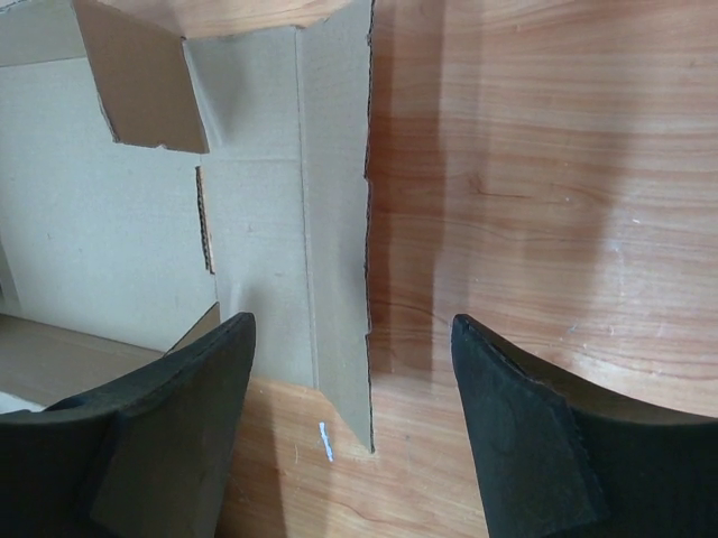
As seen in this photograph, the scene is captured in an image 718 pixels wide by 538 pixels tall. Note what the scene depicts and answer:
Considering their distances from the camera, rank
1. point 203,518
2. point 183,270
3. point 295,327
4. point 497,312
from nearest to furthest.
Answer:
point 203,518 < point 497,312 < point 295,327 < point 183,270

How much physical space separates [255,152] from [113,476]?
0.570 ft

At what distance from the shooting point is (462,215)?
182 mm

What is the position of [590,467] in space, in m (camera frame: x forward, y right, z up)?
(0.061, 0.033, -0.029)

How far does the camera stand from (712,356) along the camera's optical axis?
0.16 meters

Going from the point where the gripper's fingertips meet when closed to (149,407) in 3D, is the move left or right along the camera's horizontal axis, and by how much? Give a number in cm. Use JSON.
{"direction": "left", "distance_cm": 2.9}

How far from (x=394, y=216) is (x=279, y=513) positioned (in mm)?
214

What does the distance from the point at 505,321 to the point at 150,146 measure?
16.7cm

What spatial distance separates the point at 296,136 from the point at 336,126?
27 mm

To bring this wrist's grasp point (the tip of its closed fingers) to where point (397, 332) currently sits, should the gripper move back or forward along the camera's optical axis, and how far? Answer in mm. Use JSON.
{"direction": "forward", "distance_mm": 61}

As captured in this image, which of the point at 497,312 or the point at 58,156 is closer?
the point at 497,312

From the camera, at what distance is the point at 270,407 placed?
258 mm

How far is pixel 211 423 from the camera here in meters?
0.10

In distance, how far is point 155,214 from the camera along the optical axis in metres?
0.25

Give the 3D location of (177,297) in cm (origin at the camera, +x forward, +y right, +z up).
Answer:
(26.4, -10.8, -1.9)

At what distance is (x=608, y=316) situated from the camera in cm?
17.0

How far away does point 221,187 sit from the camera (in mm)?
228

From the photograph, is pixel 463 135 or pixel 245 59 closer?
pixel 463 135

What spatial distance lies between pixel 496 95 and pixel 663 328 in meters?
0.11

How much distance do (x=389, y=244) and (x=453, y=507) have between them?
143 mm

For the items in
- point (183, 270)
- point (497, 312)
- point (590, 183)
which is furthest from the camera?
point (183, 270)

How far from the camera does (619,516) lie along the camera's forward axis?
60mm

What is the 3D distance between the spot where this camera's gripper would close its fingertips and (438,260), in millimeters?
64

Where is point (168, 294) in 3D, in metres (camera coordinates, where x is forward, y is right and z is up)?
(0.266, -0.114, -0.017)

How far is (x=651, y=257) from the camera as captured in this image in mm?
159

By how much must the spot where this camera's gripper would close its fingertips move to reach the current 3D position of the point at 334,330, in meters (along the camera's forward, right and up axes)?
(0.063, -0.004, -0.011)

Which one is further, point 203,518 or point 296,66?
point 296,66
